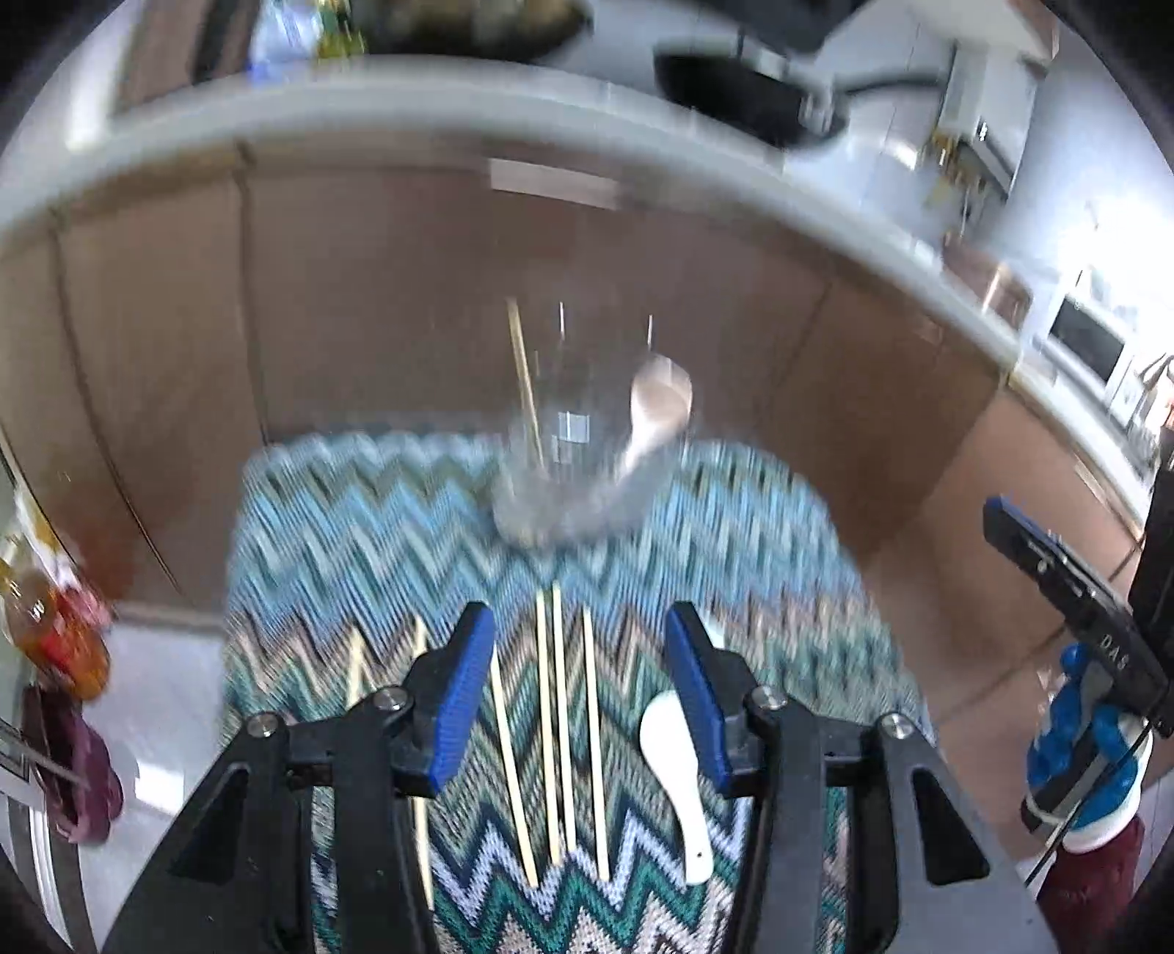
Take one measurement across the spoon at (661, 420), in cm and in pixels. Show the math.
Physical span ≈ 4.1 cm
Opposite edges: (631, 415), (685, 425)
Span in pixels = √((685 − 631)² + (425 − 415)²) = 55 px
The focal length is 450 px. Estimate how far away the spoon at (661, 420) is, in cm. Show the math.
Distance = focal length × physical span / span in pixels = 450 × 4.1 / 55 = 33.5 cm
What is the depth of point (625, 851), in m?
0.209
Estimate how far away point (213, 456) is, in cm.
37.1
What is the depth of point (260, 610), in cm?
24.6
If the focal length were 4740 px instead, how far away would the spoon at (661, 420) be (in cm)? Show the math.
Distance = focal length × physical span / span in pixels = 4740 × 4.1 / 55 = 353.3 cm
